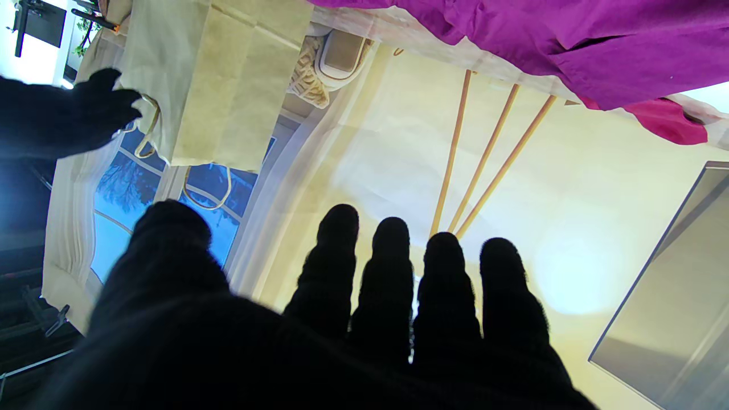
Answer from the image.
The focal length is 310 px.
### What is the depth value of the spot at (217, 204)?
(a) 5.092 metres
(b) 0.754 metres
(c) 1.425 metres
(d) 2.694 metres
b

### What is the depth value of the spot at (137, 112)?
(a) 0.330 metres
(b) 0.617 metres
a

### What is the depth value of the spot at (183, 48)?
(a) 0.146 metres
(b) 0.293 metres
b

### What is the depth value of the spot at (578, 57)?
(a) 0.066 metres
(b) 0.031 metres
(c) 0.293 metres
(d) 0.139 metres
c

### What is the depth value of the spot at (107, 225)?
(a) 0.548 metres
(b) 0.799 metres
b

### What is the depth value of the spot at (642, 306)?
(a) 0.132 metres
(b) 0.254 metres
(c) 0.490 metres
c

